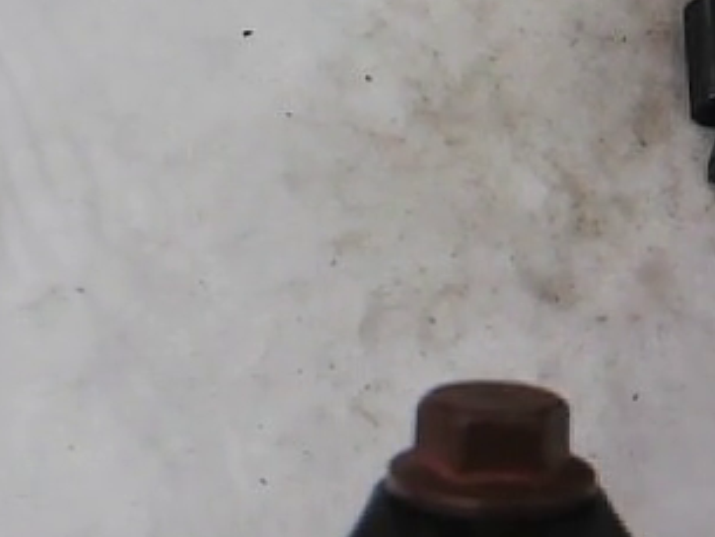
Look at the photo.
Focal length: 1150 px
<question>Need depth of the spot at (648,430) from the camera.
A) 6.2 inches B) 10.9 inches C) 19.2 inches</question>
<answer>B</answer>
<question>Distance of the spot at (470,160) from the lens?
A) 5.0 inches B) 7.8 inches C) 12.0 inches D) 18.6 inches</question>
<answer>C</answer>
<question>Calculate the distance from the spot at (470,160) to the spot at (568,212).
A) 1.2 inches B) 2.1 inches</question>
<answer>A</answer>
<question>Quick sanity check: the spot at (336,139) more than 20 inches out from the camera?
A) Yes B) No</question>
<answer>B</answer>
<question>What is the depth value of the spot at (390,505)?
A) 4.2 inches B) 10.9 inches C) 6.8 inches D) 2.6 inches</question>
<answer>A</answer>
<question>Distance of the spot at (336,139) relative to the spot at (648,430)?
A) 33.6 inches B) 8.6 inches C) 4.3 inches D) 17.0 inches</question>
<answer>C</answer>
<question>Estimate how far from the lens the spot at (474,336) is.
A) 24.7 inches B) 11.3 inches</question>
<answer>B</answer>
<question>how far is the spot at (390,505) from the spot at (669,148) in real life
A) 8.8 inches B) 18.0 inches</question>
<answer>A</answer>
